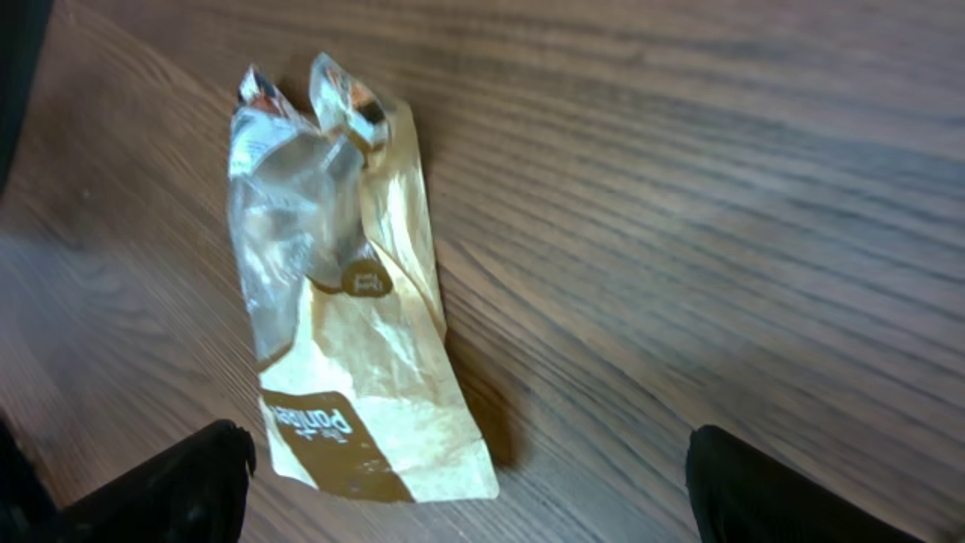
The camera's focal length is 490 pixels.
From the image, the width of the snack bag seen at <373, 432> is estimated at 86mm.
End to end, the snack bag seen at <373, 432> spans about 177mm.
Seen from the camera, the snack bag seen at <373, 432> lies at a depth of 203mm.
